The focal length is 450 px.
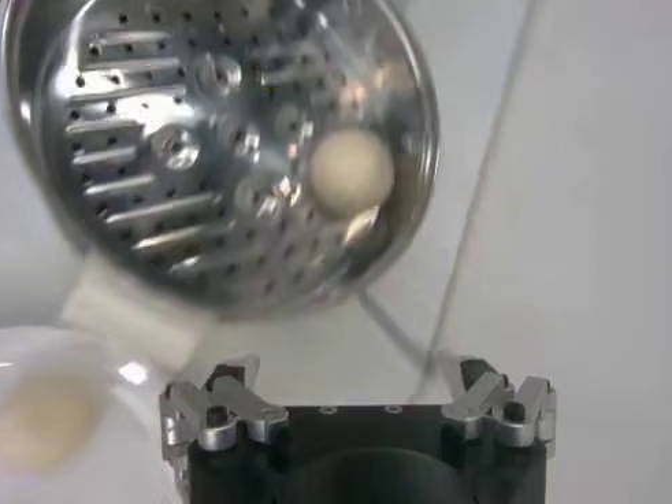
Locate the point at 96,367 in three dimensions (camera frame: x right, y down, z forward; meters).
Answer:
(-0.228, 0.110, 0.421)

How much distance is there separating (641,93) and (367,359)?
2.231ft

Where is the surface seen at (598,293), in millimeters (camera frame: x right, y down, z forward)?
(412, 66, 708)

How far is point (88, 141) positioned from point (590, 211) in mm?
703

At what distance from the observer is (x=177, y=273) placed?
342mm

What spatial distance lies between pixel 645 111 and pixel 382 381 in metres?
0.67

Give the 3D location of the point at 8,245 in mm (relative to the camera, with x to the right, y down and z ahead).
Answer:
(-308, -6, 416)

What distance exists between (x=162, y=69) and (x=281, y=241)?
0.16 m

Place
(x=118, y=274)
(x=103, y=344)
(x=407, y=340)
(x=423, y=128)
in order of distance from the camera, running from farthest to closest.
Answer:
(x=407, y=340) → (x=103, y=344) → (x=423, y=128) → (x=118, y=274)

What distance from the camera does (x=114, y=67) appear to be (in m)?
0.34

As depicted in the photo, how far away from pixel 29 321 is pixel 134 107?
232 millimetres

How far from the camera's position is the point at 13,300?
0.41 m

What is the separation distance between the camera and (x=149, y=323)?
27.8 cm

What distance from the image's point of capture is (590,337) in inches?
27.20

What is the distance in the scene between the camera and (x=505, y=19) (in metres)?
0.74

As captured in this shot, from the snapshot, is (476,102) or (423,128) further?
(476,102)

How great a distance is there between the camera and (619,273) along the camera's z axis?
73.3cm

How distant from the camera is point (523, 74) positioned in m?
0.72

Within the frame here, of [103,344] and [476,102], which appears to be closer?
[103,344]

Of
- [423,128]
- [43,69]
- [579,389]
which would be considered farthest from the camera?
[579,389]

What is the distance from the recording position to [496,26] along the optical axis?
72.7 centimetres

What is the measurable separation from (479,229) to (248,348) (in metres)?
0.36

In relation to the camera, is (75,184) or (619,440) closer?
(75,184)
